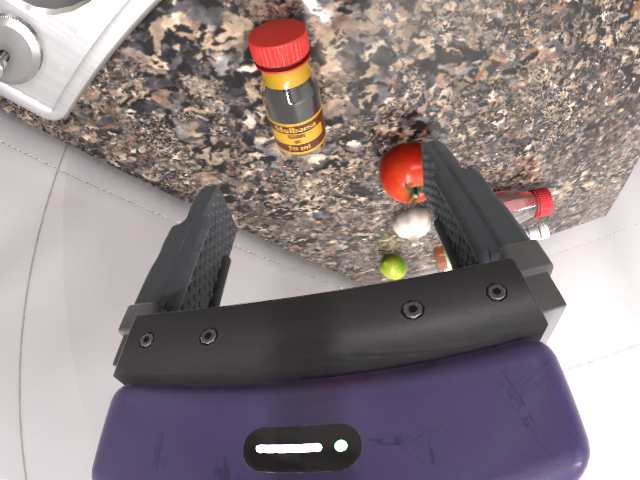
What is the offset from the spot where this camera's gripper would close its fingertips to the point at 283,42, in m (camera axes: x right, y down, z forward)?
(-0.022, -0.089, 0.014)

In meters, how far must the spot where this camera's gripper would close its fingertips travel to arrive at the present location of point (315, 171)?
0.20

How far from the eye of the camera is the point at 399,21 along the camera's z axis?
188 millimetres

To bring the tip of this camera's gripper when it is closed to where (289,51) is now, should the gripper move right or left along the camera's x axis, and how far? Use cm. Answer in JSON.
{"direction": "left", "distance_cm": 1.9}

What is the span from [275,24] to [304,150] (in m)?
0.10

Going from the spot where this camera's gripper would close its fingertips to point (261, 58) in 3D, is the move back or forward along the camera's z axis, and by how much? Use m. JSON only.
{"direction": "forward", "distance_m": 0.023}

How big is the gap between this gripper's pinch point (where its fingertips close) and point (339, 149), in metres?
0.18

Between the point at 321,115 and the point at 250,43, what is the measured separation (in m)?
0.08

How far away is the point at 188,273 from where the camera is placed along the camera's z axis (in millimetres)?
105

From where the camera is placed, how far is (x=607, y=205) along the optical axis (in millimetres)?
497

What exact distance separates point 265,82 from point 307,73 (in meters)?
0.03

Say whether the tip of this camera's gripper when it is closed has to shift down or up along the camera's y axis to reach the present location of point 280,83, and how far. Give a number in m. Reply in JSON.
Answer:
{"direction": "up", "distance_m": 0.076}

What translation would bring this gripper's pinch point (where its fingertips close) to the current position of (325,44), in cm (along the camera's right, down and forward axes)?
(0.3, -11.4, 5.3)

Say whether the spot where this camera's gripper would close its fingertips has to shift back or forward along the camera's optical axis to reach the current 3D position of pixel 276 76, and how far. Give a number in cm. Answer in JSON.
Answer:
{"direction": "forward", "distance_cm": 3.7}

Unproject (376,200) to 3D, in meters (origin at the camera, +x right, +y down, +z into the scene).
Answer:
(0.073, -0.051, 0.419)

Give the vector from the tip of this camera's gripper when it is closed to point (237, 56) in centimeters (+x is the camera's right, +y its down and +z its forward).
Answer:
(-6.1, -10.7, 5.4)

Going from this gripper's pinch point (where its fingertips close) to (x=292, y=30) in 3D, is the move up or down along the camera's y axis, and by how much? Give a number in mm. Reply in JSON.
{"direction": "up", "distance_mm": 102}

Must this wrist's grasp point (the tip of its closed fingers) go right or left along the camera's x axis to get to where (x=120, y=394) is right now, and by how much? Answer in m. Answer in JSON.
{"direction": "left", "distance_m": 0.045}

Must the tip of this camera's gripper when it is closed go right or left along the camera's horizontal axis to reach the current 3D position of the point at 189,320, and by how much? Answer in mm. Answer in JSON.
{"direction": "left", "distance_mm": 32}

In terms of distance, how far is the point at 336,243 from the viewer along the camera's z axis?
0.54 m
